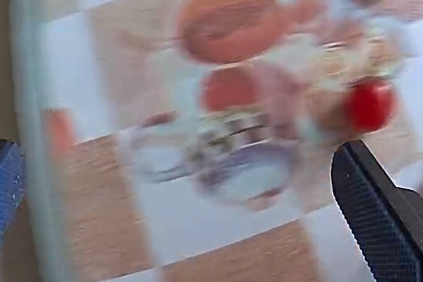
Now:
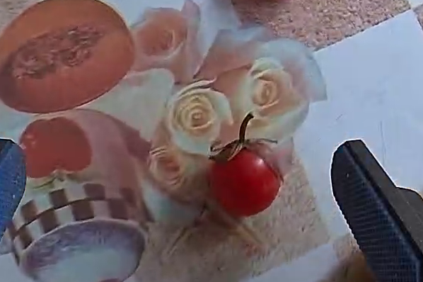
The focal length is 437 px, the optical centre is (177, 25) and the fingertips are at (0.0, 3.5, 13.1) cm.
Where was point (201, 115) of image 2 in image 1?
[335, 66]
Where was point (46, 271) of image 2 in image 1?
[224, 185]
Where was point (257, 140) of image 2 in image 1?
[374, 82]
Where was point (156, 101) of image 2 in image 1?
[304, 56]
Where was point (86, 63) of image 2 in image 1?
[253, 29]
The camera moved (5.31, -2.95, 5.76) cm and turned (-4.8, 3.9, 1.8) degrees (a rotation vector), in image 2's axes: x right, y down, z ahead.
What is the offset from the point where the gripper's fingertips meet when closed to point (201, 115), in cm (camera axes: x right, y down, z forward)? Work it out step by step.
Same point in image 1: (335, 66)
Lens distortion: too large to triangulate
Estimated depth ≈ 14.3 cm
Right of the camera = (x - centre x) × depth / focal length = (201 - 177) × 14.3 / 437 = 0.8 cm
Down from the camera = (y - centre y) × depth / focal length = (115 - 25) × 14.3 / 437 = 2.9 cm
From the fingertips = (right, down, depth) - fingertips = (0.8, 2.9, 14.3) - (0.0, 3.5, 13.1) = (0.8, -0.6, 1.2) cm
Is that point where the fingertips would close? maybe
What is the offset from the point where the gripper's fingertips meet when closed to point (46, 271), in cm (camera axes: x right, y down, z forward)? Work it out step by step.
Same point in image 1: (224, 185)
Lens distortion: too large to triangulate
Estimated depth ≈ 12.7 cm
Right of the camera ≈ -4.5 cm
Down from the camera ≈ 8.3 cm
From the fingertips = (right, down, depth) - fingertips = (-4.5, 8.3, 12.7) - (0.0, 3.5, 13.1) = (-4.5, 4.8, -0.4) cm
Is that point where the fingertips would close? no
